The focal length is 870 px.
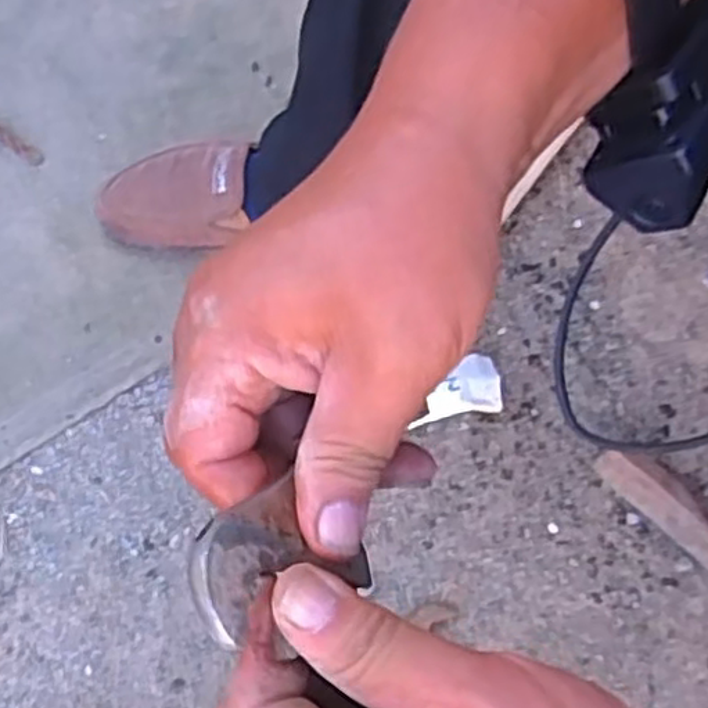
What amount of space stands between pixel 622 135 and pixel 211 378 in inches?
5.94

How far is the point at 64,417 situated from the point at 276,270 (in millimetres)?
526

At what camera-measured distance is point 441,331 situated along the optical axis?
23.7 cm

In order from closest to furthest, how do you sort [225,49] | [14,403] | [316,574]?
[316,574] < [14,403] < [225,49]

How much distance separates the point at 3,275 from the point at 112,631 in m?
0.322

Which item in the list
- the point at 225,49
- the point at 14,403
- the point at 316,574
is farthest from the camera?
the point at 225,49

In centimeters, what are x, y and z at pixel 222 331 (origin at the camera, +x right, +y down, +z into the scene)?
(-3.6, -0.6, 23.4)

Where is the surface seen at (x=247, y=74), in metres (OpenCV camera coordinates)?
(-0.103, -0.257, 0.833)

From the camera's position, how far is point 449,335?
239 millimetres

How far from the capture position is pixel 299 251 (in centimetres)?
23.3

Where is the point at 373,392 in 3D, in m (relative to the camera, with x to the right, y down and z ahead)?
(0.004, 0.011, 0.237)

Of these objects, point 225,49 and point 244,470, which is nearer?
point 244,470

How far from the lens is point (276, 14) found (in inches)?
33.28

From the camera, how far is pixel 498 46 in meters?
0.245

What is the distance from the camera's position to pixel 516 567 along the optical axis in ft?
2.394

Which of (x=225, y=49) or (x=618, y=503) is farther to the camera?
(x=225, y=49)

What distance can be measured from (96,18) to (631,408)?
1.948 ft

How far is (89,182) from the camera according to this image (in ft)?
2.476

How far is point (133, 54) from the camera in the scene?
2.675 feet

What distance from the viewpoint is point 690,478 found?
77.4 cm

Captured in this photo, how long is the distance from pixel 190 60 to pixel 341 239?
2.176ft

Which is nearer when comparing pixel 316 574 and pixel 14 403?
pixel 316 574

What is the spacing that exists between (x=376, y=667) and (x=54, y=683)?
523 millimetres
